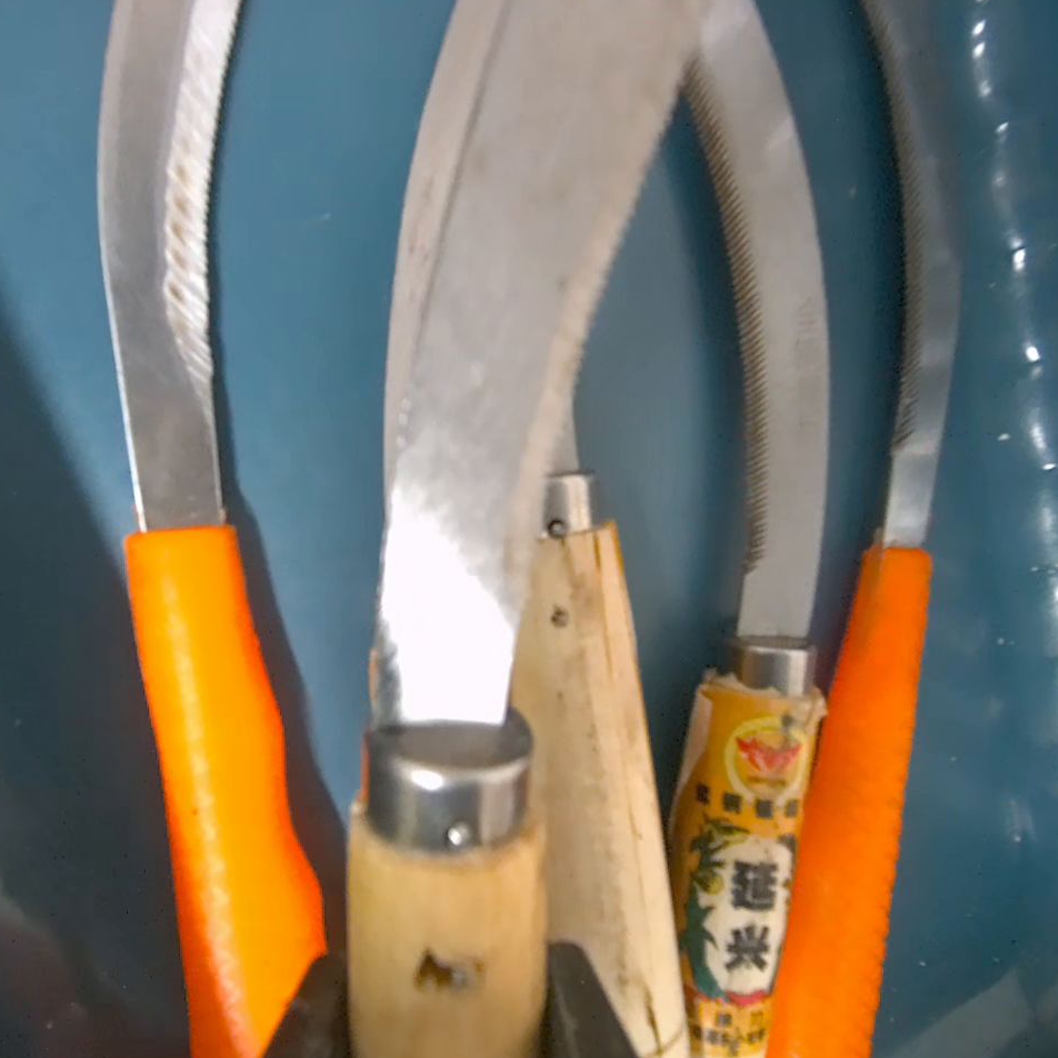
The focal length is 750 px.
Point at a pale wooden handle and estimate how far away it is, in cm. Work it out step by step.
Pixel: (445, 916)
Endpoints: (350, 1022), (539, 1022)
Apparent span = 539 − 350 = 189 px
Physical span ≈ 1.9 cm
Distance from the camera = focal length × physical span ÷ apparent span = 750 × 1.9 ÷ 189 = 7.5 cm
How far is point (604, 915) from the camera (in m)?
0.116
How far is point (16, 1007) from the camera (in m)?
0.110
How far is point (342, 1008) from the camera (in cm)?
8.4
